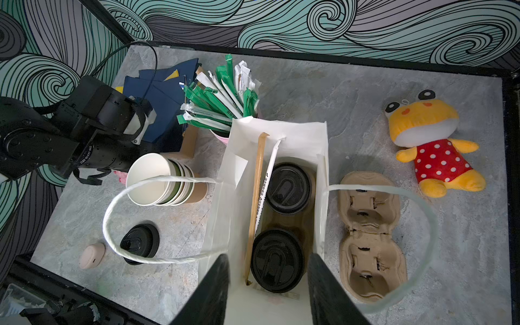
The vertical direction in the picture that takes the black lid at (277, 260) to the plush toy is up.
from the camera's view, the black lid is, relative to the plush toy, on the left.
